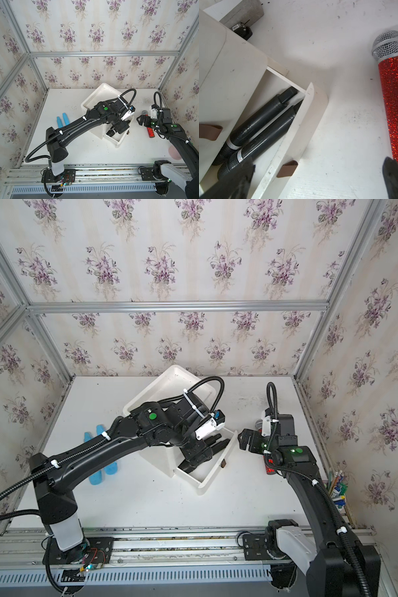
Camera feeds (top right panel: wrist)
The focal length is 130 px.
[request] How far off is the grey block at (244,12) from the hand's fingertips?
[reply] 42.8cm
